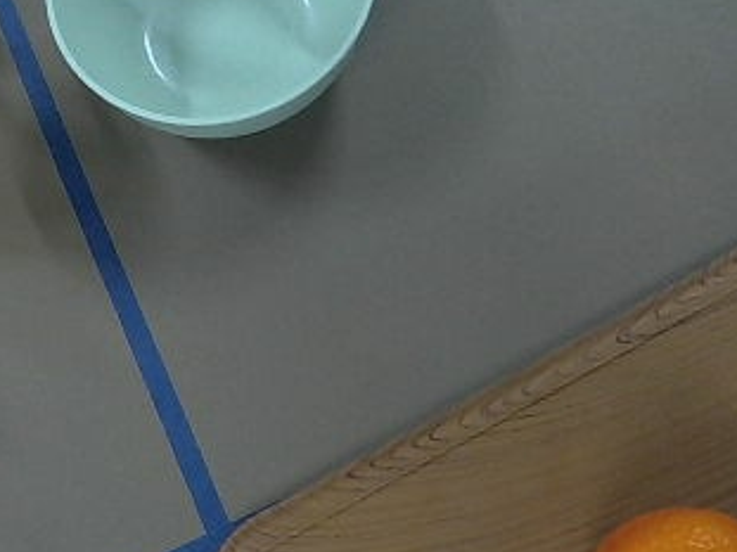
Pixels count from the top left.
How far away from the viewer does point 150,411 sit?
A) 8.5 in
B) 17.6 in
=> B)
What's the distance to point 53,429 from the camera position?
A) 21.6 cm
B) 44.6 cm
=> B)
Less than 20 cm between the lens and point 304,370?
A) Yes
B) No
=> B)
